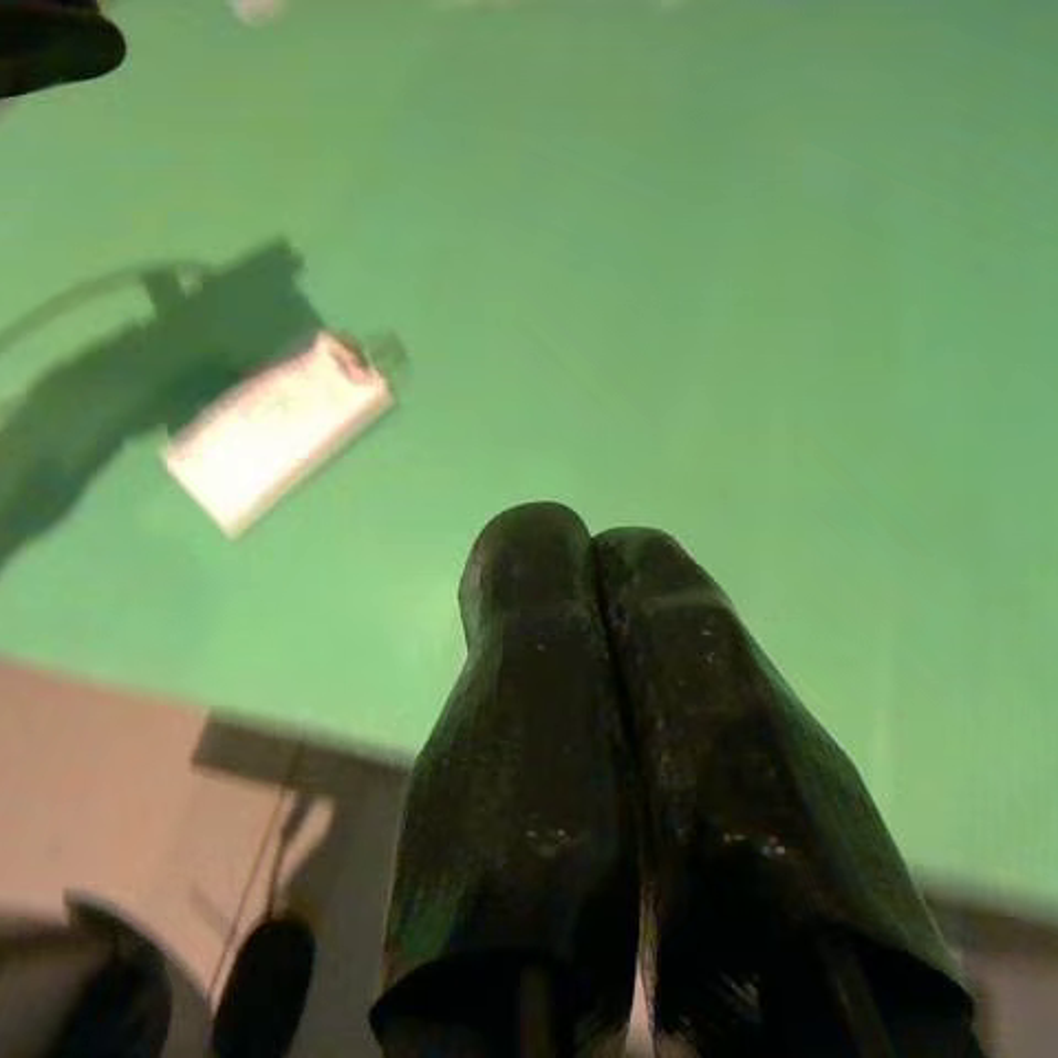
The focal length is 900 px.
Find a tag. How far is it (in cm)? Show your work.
Pixel: (278, 430)
Opposite edges: (192, 498), (389, 335)
Size in the image = √((389 - 192)² + (498 - 335)²) = 256 px
Real size ≈ 9.6 cm
Distance from the camera = focal length × real size / size in the image = 900 × 9.6 / 256 = 33.8 cm
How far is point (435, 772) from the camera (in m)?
0.062
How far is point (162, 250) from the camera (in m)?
0.412
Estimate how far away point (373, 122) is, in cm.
43.6
